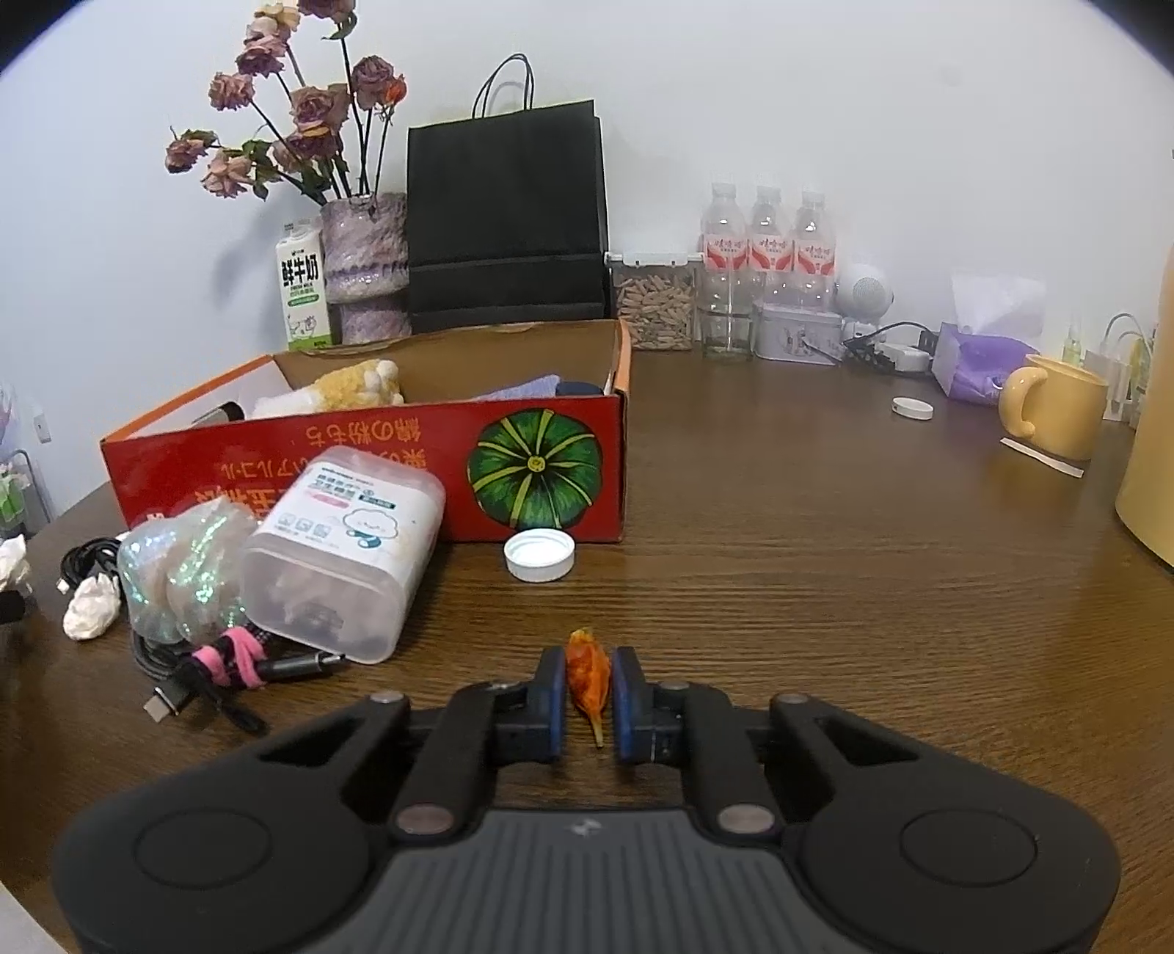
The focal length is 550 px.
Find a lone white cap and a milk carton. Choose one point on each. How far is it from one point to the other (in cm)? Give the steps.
Lone white cap: pixel (539, 555), depth ~ 23.4 cm
Milk carton: pixel (302, 293), depth ~ 66.4 cm
Offset across the image ~ 53.2 cm
Depth offset = 66.4 - 23.4 = 43.0 cm
Total distance = sqrt(offset across the image**2 + depth offset**2) = sqrt(53.2**2 + 43.0**2) = 68.4 cm
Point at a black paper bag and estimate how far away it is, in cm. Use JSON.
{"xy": [507, 219], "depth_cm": 58.6}
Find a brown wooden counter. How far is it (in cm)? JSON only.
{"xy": [807, 557], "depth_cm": 23.9}
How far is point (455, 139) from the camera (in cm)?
54.4
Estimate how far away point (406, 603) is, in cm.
18.2
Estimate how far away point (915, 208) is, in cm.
58.6
